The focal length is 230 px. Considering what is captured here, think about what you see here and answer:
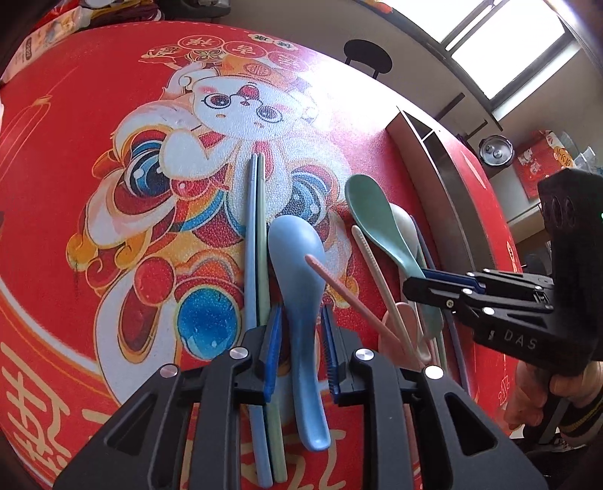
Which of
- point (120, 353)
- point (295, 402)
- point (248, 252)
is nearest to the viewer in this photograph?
point (120, 353)

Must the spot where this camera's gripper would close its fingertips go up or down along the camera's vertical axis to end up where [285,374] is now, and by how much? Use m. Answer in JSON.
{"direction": "down", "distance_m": 0.036}

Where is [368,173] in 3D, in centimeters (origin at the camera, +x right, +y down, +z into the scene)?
(7.1, -7.9, 22.2)

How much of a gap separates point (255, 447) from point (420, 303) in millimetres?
141

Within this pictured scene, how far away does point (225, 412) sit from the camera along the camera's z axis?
49mm

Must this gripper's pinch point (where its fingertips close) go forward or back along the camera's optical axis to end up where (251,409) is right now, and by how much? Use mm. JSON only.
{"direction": "back", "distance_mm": 30}

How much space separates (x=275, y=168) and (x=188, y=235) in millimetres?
86

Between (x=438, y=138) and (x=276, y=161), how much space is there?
11.28 inches

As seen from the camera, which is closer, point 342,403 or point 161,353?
point 342,403

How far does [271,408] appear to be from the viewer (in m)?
0.10

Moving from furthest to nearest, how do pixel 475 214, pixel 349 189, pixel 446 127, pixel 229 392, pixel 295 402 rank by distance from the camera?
pixel 446 127, pixel 475 214, pixel 349 189, pixel 295 402, pixel 229 392

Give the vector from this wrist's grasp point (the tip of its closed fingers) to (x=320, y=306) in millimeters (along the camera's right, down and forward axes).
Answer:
(12, -3, 0)

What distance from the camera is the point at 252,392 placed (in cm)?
6.3

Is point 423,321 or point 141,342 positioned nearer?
point 141,342

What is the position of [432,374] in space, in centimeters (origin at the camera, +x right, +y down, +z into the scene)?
(4.6, 4.3, 6.3)

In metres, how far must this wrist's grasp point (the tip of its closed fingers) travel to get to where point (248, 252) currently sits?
0.04

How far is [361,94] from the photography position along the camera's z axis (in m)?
0.32

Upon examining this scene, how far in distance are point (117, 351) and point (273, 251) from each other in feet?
0.35

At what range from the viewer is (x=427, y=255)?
8.16 inches

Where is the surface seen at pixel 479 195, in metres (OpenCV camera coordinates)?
(0.418, -0.129, 0.409)

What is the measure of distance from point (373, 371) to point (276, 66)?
360mm

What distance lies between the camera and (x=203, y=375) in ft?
0.23

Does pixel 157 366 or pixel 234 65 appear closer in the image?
pixel 157 366

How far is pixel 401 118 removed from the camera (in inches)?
10.20

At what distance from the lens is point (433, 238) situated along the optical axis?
0.756ft

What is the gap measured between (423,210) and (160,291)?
26.8 centimetres

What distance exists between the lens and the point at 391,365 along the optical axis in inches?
2.80
